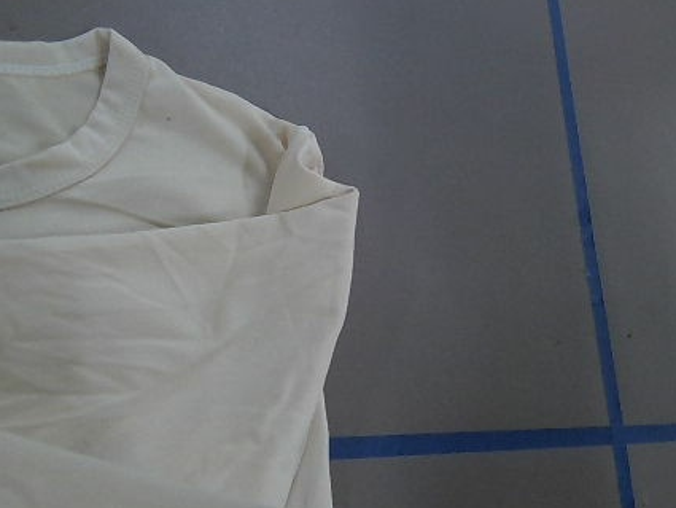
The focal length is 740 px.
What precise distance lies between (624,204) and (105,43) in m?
0.323

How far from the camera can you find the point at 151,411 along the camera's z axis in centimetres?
30.6

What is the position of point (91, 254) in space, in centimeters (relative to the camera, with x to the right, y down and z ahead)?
(-10.3, 0.0, 31.6)

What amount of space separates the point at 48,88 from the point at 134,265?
0.290 ft

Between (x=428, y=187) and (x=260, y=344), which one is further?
(x=428, y=187)

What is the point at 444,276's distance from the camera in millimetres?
393

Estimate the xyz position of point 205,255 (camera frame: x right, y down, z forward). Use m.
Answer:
(-0.058, 0.001, 0.332)

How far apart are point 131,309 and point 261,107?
4.90 inches

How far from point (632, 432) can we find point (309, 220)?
231mm

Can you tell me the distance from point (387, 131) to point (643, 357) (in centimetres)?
20.5

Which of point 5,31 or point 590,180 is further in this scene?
point 590,180

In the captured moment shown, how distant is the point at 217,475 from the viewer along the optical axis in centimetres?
29.8

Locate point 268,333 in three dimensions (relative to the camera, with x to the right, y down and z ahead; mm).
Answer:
(-31, 35, 327)

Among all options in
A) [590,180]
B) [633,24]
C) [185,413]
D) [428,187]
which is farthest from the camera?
[633,24]

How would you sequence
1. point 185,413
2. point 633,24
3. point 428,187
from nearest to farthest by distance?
1. point 185,413
2. point 428,187
3. point 633,24

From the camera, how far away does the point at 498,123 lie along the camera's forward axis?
1.451ft

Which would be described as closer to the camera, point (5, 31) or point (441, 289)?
point (5, 31)

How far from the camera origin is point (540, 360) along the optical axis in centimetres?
40.4

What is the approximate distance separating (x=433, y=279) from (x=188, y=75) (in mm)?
161

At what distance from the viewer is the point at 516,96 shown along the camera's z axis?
455 millimetres

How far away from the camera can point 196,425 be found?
0.309 metres

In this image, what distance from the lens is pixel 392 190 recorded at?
0.395m

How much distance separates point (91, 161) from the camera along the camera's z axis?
1.079ft
